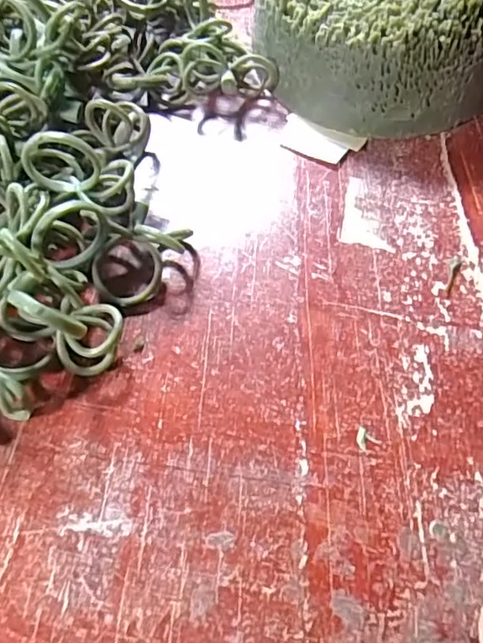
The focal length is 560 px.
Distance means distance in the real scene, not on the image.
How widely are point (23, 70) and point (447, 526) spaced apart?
19.5 cm

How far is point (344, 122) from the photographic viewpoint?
201mm

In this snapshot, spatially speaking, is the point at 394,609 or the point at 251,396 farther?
the point at 251,396

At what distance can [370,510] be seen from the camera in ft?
0.492

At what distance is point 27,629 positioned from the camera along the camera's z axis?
14.9 cm

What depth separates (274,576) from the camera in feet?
0.482

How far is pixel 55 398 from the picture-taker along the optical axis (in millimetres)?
172

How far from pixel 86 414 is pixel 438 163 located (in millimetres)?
146

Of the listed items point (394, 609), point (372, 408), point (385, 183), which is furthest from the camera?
point (385, 183)

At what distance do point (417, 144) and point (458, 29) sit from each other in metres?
0.044

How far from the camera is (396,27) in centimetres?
17.1

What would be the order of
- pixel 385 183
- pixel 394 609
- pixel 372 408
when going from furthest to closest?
pixel 385 183
pixel 372 408
pixel 394 609

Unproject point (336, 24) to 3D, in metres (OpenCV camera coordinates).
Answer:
(0.033, -0.102, 0.176)

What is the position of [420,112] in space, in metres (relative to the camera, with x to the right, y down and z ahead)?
(0.067, -0.078, 0.192)

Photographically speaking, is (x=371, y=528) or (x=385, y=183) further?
(x=385, y=183)

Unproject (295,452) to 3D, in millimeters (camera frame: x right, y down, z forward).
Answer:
(15, 34, 158)

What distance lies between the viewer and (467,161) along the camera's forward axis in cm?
19.5

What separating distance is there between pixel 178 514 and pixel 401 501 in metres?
0.058

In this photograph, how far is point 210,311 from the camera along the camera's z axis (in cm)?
18.0

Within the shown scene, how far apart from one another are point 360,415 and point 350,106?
11.1 cm

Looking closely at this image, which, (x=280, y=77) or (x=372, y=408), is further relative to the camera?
(x=280, y=77)

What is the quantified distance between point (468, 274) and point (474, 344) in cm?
2.4

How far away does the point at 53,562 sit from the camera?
0.506 feet
